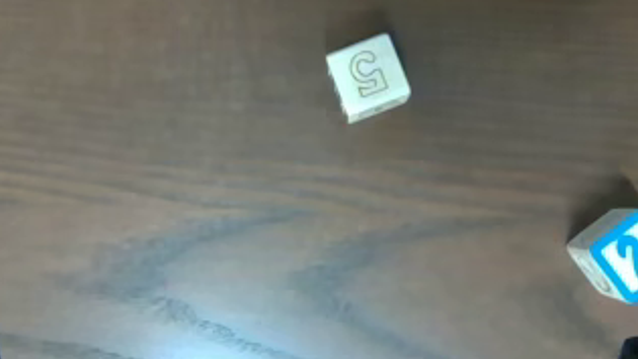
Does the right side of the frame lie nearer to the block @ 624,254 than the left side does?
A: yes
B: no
A
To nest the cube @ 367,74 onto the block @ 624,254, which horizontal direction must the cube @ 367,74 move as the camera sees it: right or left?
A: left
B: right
B
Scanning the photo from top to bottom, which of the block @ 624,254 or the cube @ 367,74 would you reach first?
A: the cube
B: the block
A
